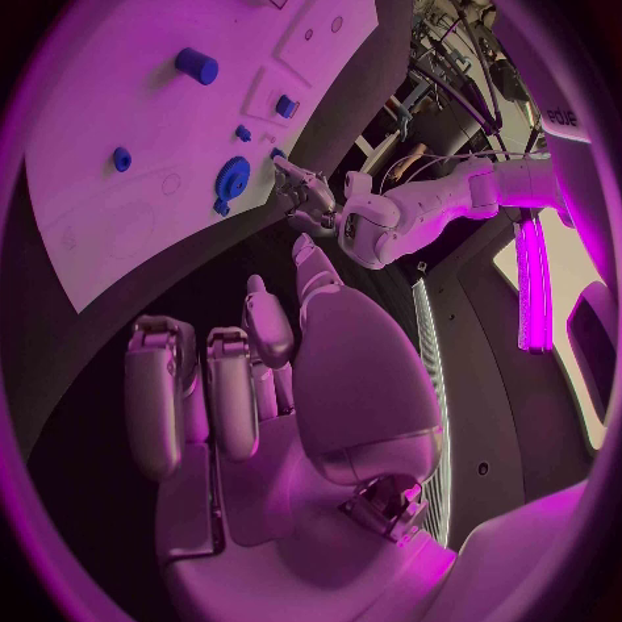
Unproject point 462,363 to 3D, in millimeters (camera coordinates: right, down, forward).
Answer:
(1312, 364, 1186)

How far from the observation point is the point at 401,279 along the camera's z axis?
90.31 inches

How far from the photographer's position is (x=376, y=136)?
125.1 centimetres

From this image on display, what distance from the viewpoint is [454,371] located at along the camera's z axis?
1214 millimetres

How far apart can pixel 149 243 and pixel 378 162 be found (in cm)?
176.8

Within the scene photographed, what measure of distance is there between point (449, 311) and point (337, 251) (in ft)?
4.705

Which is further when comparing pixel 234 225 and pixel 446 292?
pixel 446 292

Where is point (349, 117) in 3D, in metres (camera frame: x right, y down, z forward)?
(0.107, -0.419, 0.365)

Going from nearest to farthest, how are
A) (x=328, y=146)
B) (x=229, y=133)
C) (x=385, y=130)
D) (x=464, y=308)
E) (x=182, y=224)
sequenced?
(x=229, y=133) → (x=182, y=224) → (x=328, y=146) → (x=385, y=130) → (x=464, y=308)

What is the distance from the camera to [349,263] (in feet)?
4.513

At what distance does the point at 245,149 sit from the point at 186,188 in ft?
0.316

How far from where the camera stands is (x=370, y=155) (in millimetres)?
1293

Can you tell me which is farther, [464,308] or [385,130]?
[464,308]

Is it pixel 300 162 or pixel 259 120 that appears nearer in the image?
pixel 259 120

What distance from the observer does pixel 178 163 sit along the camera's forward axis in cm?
12.8

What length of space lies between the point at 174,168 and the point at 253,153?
0.131m

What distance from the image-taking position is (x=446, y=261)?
7.167 feet

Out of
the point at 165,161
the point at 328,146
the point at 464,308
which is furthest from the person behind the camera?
the point at 464,308

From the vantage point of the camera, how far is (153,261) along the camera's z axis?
0.622 feet

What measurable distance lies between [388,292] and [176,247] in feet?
5.911

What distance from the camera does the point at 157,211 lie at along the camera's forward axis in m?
0.143

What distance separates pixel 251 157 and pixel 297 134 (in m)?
0.110

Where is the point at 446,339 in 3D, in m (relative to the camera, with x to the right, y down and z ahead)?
(1.361, 0.232, 1.473)
